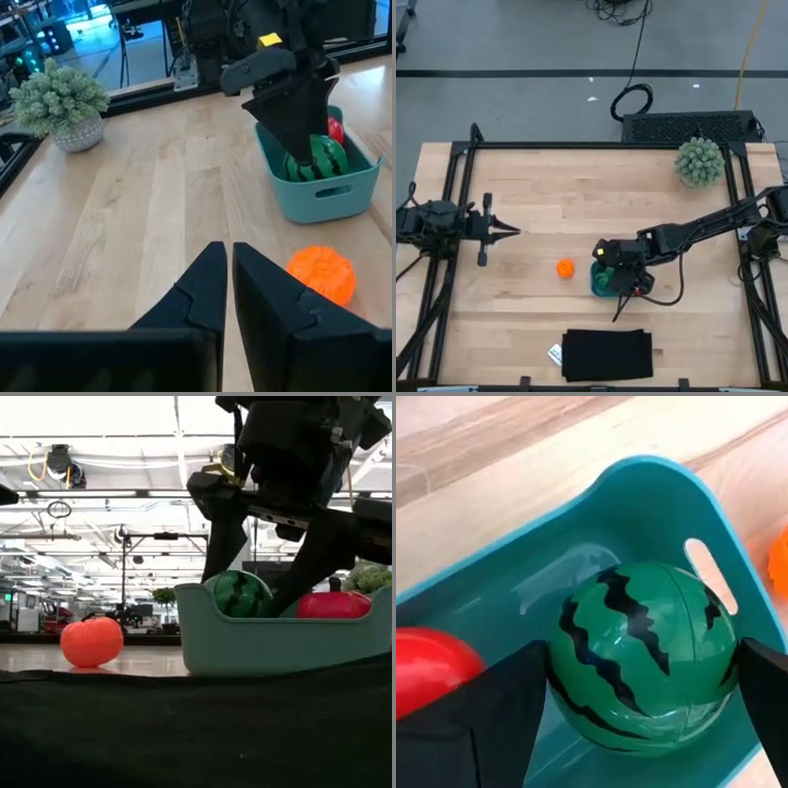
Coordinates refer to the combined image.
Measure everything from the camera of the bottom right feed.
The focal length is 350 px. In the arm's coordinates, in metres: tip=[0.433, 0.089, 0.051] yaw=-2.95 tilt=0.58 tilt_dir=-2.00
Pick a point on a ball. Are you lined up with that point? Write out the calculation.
Ball: at (720, 663)
Where the gripper would land: (642, 653)
Offset right in the image ≈ 0.012 m
Offset up in the image ≈ -0.001 m
Image right, in the arm's axes = (cos(yaw), sin(yaw)) = (cos(-2.95), sin(-2.95)) = (-0.982, -0.190)
Image up, in the arm's axes = (-sin(yaw), cos(yaw)) = (0.190, -0.982)
Move = offset right × image right + offset up × image up = 0.012 × (-0.982, -0.190) + (-0.001) × (0.190, -0.982) = (-0.012, -0.001) m
Goal = tip + move = (0.433, 0.089) + (-0.012, -0.001) = (0.421, 0.088) m
Distance to move = √((-0.012)² + (-0.001)²) = 0.012 m
Lined up (within 0.02 m)? 0.012 < 0.02, so yes
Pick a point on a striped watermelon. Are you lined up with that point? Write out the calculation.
Striped watermelon: at (638, 652)
Where the gripper would land: (642, 653)
Offset right in the image ≈ -0.011 m
Offset up in the image ≈ 0.002 m
Image right, in the arm's axes = (cos(yaw), sin(yaw)) = (cos(-2.95), sin(-2.95)) = (-0.982, -0.190)
Image up, in the arm's axes = (-sin(yaw), cos(yaw)) = (0.190, -0.982)
Move = offset right × image right + offset up × image up = -0.011 × (-0.982, -0.190) + 0.002 × (0.190, -0.982) = (0.011, 0.000) m
Goal = tip + move = (0.433, 0.089) + (0.011, 0.000) = (0.444, 0.089) m
Distance to move = √(0.011² + 0.000²) = 0.011 m
Lined up (within 0.02 m)? 0.011 < 0.02, so yes
